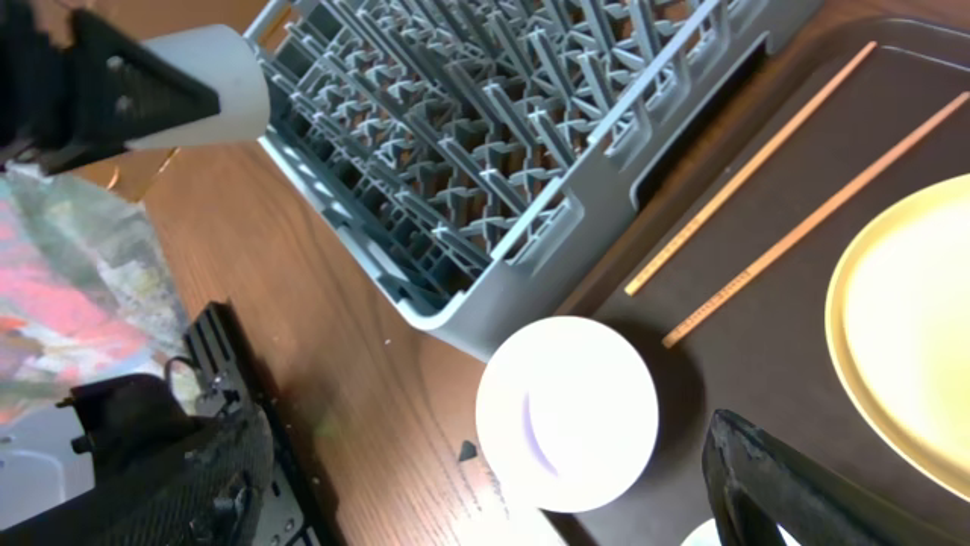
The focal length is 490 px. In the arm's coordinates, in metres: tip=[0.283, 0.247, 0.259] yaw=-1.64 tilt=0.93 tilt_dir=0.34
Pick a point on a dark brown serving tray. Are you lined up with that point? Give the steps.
Dark brown serving tray: at (749, 366)
Going straight down, the gripper lands at: (680, 468)
Gap right in the image ≈ 0.050 m
Gap up in the image ≈ 0.060 m
Image right, in the arm's axes = (cos(yaw), sin(yaw)) = (cos(-1.64), sin(-1.64)) = (-0.069, -0.998)
Image up, in the arm's axes = (-sin(yaw), cos(yaw)) = (0.998, -0.069)
Move = gap right * image right + gap up * image up = 0.050 * (-0.069, -0.998) + 0.060 * (0.998, -0.069) = (0.056, -0.054) m
Target = tip + move = (0.283, 0.247) + (0.056, -0.054) = (0.339, 0.193) m
Length of the move = sqrt(0.056^2 + (-0.054)^2) = 0.078 m
Lined up (within 0.02 m)? 0.078 >= 0.02, so no
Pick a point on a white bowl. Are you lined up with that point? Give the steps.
White bowl: at (567, 417)
Going straight down, the gripper lands at: (680, 468)
Gap right in the image ≈ -0.071 m
Gap up in the image ≈ 0.034 m
Image right, in the arm's axes = (cos(yaw), sin(yaw)) = (cos(-1.64), sin(-1.64)) = (-0.069, -0.998)
Image up, in the arm's axes = (-sin(yaw), cos(yaw)) = (0.998, -0.069)
Move = gap right * image right + gap up * image up = -0.071 * (-0.069, -0.998) + 0.034 * (0.998, -0.069) = (0.039, 0.069) m
Target = tip + move = (0.283, 0.247) + (0.039, 0.069) = (0.322, 0.316) m
Length of the move = sqrt(0.039^2 + 0.069^2) = 0.079 m
Lined up (within 0.02 m)? 0.079 >= 0.02, so no
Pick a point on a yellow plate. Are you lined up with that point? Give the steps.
Yellow plate: at (898, 302)
Going straight down, the gripper lands at: (680, 468)
Gap right in the image ≈ 0.132 m
Gap up in the image ≈ 0.088 m
Image right, in the arm's axes = (cos(yaw), sin(yaw)) = (cos(-1.64), sin(-1.64)) = (-0.069, -0.998)
Image up, in the arm's axes = (-sin(yaw), cos(yaw)) = (0.998, -0.069)
Move = gap right * image right + gap up * image up = 0.132 * (-0.069, -0.998) + 0.088 * (0.998, -0.069) = (0.079, -0.138) m
Target = tip + move = (0.283, 0.247) + (0.079, -0.138) = (0.362, 0.109) m
Length of the move = sqrt(0.079^2 + (-0.138)^2) = 0.159 m
Lined up (within 0.02 m)? 0.159 >= 0.02, so no
